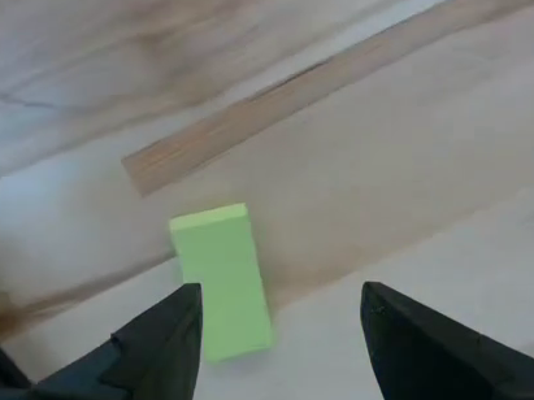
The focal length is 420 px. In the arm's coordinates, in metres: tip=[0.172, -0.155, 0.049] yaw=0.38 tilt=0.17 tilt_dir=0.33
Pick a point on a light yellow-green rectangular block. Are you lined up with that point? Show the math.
Light yellow-green rectangular block: pixel (222, 282)
Spot straight below the gripper: (247, 225)
Error right in the picture: about -0.011 m
Error up in the picture: about -0.022 m
Picture right, in the arm's axes = (cos(yaw), sin(yaw)) = (cos(0.38), sin(0.38)) = (0.929, 0.371)
Picture up, in the arm's axes = (-sin(yaw), cos(yaw)) = (-0.371, 0.929)
Move = error right * picture right + error up * picture up = -0.011 * (0.929, 0.371) + (-0.022) * (-0.371, 0.929) = (-0.002, -0.025) m
New position = tip + move = (0.172, -0.155) + (-0.002, -0.025) = (0.170, -0.180) m
Length of the move = sqrt((-0.002)^2 + (-0.025)^2) = 0.025 m
Lined up (within 0.02 m)? 0.025 >= 0.02, so no
